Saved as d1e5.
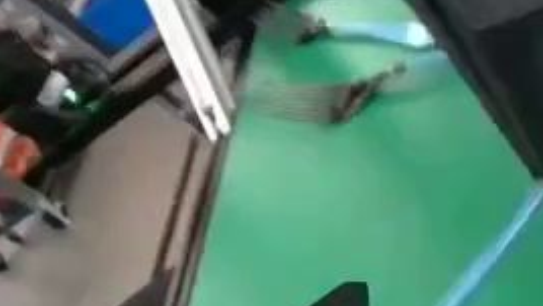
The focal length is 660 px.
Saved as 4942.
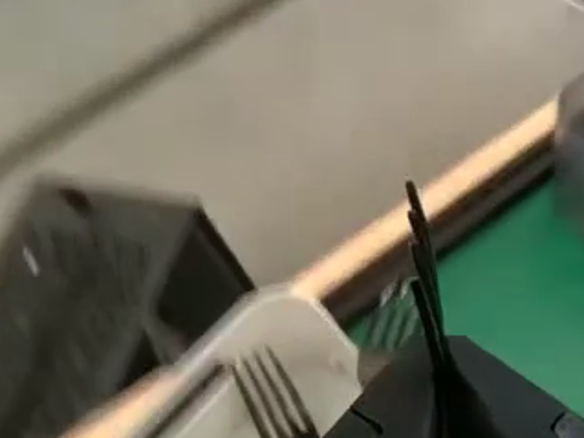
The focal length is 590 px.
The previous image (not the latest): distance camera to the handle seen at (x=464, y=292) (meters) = 0.212
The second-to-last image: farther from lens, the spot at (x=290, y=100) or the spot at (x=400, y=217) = spot at (x=290, y=100)
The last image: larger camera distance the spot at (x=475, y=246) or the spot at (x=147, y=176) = spot at (x=147, y=176)
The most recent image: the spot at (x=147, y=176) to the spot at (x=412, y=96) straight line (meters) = 0.708
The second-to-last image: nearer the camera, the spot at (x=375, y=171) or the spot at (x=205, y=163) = spot at (x=375, y=171)
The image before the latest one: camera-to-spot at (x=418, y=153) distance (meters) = 0.276
